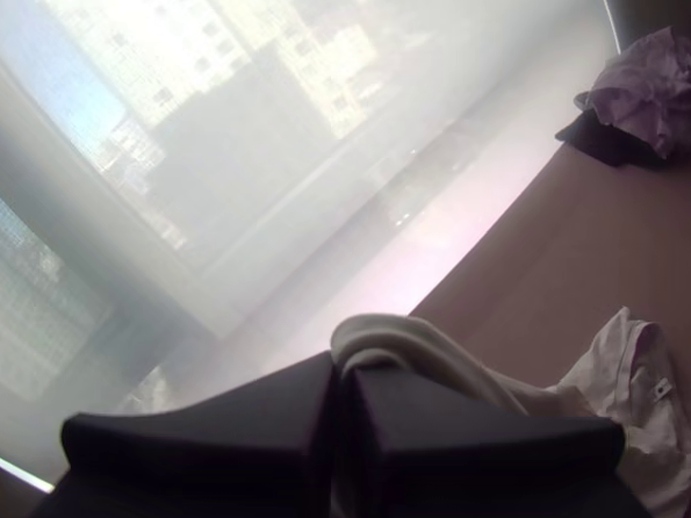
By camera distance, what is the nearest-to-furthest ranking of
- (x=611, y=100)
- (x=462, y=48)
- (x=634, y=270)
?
(x=634, y=270) → (x=611, y=100) → (x=462, y=48)

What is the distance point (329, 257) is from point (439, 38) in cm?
44.9

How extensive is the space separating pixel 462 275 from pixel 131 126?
55.1cm

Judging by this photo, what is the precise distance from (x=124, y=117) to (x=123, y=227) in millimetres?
159

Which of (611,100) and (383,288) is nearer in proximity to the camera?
(611,100)

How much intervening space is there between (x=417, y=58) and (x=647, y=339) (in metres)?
0.569

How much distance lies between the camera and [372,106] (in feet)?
2.074

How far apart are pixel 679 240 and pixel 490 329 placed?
319 millimetres

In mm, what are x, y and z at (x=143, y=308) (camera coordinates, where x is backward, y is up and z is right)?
(-577, -79, -321)

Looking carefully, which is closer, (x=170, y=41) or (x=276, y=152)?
(x=170, y=41)

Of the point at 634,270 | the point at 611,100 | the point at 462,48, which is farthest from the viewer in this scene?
the point at 462,48

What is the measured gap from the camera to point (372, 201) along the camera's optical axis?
69.6 cm

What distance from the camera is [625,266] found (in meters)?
0.462

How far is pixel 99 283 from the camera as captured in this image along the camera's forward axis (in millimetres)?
530

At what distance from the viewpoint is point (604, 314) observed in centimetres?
44.2

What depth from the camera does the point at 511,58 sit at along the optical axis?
724 mm

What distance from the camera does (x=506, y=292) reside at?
55.8 cm

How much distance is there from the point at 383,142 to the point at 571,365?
0.461m

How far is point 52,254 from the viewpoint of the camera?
481mm

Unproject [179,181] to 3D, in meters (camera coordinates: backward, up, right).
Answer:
(-0.541, 0.112, -0.241)

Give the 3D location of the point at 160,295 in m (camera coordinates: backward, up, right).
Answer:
(-0.584, -0.058, -0.291)

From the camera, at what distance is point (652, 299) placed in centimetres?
40.8

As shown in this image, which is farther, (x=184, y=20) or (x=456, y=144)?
(x=456, y=144)
